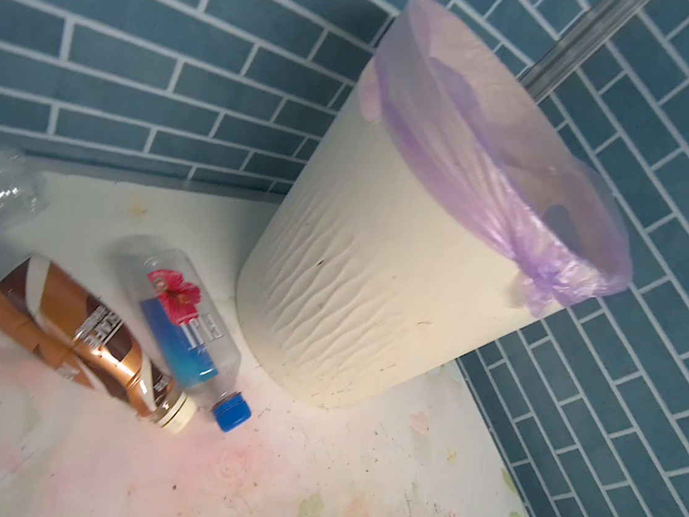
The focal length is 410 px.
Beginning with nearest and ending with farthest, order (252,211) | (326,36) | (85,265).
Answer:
1. (85,265)
2. (326,36)
3. (252,211)

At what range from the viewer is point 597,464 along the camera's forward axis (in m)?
0.60

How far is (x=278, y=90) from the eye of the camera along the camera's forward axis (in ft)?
1.64

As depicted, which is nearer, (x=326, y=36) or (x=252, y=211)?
(x=326, y=36)

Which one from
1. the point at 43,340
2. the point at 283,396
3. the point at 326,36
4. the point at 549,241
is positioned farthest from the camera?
the point at 326,36

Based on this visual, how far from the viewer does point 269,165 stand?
23.40 inches

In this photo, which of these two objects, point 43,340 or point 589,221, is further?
point 589,221

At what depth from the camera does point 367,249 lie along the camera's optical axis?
1.037 feet

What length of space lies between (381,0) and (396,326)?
32.3cm

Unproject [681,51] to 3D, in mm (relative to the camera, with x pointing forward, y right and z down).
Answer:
(570, 414, -231)

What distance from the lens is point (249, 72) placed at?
1.526 ft

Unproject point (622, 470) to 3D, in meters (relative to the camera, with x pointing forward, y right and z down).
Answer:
(0.579, 0.405, 0.290)

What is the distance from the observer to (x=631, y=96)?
0.60 metres

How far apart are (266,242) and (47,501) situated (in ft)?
0.89

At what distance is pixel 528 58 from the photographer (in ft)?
2.15

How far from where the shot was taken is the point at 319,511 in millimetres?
389

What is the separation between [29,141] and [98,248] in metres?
0.12

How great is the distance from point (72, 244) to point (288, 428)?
0.27m

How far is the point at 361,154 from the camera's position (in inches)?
12.29

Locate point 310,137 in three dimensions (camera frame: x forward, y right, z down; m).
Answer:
(0.586, -0.048, -0.147)

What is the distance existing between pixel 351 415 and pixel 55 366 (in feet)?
1.02

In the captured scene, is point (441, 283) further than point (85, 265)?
No

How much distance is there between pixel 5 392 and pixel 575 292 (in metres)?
0.41
